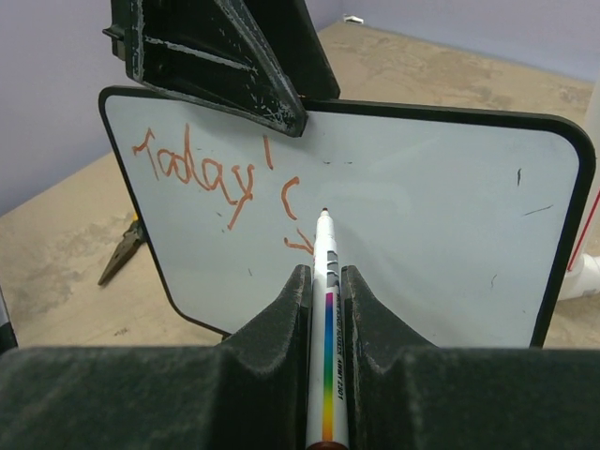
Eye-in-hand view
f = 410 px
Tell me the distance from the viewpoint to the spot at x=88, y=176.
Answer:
63.8 cm
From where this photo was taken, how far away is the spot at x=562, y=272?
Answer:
17.6 cm
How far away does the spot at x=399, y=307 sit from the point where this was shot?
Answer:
23.6 cm
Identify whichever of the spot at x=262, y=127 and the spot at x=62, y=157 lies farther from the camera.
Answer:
The spot at x=62, y=157
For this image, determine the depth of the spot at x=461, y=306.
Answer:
21.2 cm
